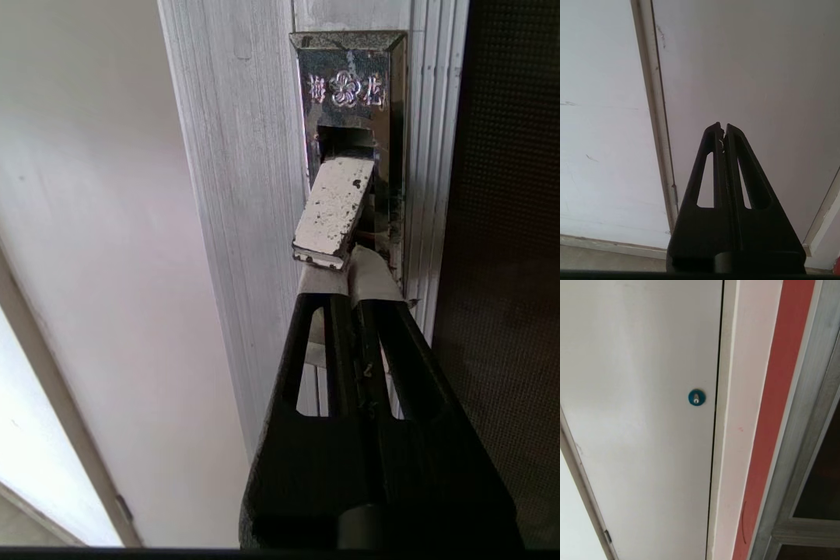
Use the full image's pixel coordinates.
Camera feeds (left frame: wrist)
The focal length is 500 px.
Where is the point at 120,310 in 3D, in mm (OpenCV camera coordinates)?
(-194, 38, 632)

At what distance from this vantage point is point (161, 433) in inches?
31.00

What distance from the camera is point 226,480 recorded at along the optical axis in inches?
29.91

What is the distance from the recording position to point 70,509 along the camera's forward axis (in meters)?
1.316

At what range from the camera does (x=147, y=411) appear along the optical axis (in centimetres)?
76.5

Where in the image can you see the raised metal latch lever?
[336,205]

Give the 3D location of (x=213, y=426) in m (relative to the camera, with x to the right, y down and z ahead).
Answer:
(-0.086, 0.195, 0.676)

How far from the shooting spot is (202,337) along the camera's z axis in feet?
1.863

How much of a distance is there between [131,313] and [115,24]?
33.5cm

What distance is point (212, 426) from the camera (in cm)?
67.5

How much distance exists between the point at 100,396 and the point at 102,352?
0.151m

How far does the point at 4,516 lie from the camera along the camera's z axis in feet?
5.423

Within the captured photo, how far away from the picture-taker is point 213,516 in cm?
87.6
